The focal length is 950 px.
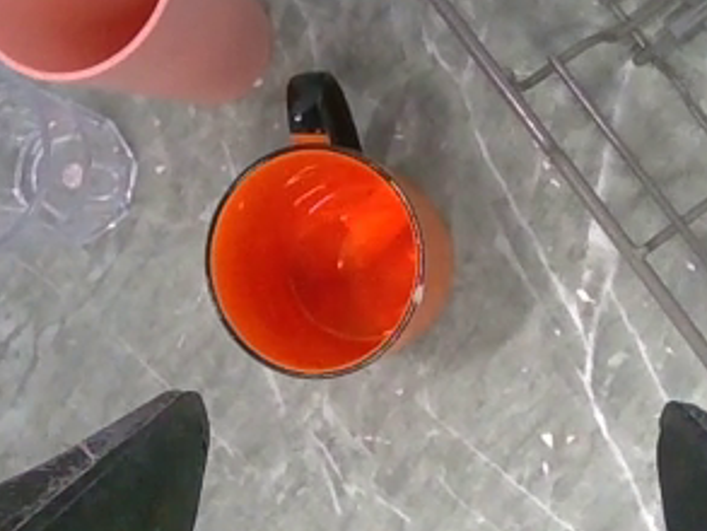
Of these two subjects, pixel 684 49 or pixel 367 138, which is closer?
pixel 684 49

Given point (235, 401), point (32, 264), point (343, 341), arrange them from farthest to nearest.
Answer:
point (32, 264), point (235, 401), point (343, 341)

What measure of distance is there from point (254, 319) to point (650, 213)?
0.18 meters

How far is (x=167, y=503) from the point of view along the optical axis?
0.425 ft

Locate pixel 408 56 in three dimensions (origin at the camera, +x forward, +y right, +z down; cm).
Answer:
(44.3, 2.7, -9.7)

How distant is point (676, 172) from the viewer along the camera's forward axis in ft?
1.34

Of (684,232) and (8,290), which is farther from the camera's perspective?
(8,290)

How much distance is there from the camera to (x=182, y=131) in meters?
0.47

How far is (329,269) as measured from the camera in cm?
44.6

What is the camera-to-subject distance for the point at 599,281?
0.42m

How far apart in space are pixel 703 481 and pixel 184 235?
37.6 centimetres

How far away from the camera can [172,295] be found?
0.47m

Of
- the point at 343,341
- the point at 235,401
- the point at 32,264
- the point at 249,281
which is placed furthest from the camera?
the point at 32,264

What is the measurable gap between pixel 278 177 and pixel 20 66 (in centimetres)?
10.2

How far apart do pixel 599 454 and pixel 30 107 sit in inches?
12.94

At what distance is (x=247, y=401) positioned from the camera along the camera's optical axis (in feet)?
1.52

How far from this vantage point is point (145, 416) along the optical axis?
13.1 centimetres

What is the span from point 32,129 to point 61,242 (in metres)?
0.06

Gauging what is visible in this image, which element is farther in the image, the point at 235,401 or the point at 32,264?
the point at 32,264

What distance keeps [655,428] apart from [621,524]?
0.153 ft

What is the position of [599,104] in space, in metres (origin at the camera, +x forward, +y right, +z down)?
(0.419, 0.111, -0.072)

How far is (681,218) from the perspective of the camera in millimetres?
407

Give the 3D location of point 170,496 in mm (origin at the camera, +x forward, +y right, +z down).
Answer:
(131, -25, 32)
